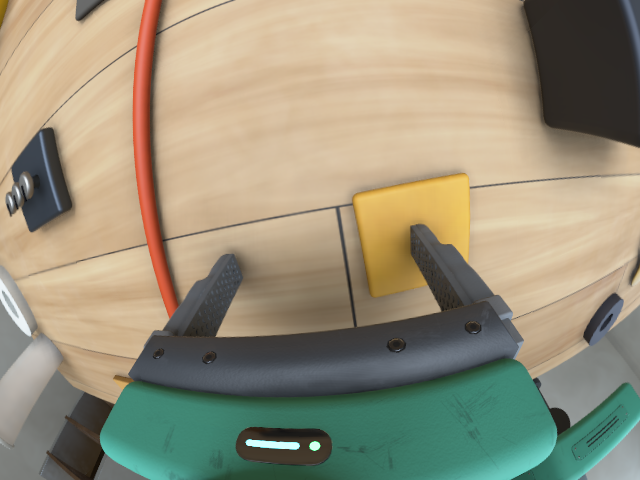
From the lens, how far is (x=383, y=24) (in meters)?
0.099

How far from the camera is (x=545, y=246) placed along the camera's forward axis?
15.6 centimetres

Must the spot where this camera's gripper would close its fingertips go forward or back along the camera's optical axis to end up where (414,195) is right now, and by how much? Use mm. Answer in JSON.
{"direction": "back", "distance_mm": 18}

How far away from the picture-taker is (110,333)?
212 mm

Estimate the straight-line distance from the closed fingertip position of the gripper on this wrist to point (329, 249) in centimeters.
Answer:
0.8

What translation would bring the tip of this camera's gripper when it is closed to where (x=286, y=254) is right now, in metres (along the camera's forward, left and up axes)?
(0.008, 0.022, -0.001)

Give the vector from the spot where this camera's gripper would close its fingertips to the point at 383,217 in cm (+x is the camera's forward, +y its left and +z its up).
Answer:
(-1.2, -3.6, 2.1)

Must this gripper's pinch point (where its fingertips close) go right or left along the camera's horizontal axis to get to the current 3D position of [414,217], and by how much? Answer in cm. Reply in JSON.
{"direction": "right", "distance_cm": 5.5}

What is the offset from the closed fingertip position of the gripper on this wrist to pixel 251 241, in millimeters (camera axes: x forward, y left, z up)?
(4, 45, 7)

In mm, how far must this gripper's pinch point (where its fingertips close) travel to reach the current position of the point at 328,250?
8

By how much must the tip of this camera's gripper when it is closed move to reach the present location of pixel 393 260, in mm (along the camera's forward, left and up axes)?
(0, -45, -4)

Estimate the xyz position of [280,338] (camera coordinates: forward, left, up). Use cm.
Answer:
(6.4, 1.1, -2.7)

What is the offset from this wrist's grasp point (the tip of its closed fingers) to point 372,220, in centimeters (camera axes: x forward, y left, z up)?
(-1.1, -2.9, 2.0)

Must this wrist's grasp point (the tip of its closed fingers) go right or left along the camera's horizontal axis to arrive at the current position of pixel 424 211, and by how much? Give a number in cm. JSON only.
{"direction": "right", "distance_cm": 6.1}

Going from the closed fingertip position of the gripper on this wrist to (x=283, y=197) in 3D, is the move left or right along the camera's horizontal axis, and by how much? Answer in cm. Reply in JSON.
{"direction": "left", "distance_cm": 2.2}

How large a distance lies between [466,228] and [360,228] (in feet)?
0.232

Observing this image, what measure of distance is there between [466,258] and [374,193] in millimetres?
82

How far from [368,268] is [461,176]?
0.082m

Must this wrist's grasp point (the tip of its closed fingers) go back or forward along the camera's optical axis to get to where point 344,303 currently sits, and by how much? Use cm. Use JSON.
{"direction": "forward", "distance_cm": 2.5}

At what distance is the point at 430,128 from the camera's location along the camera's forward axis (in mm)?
125
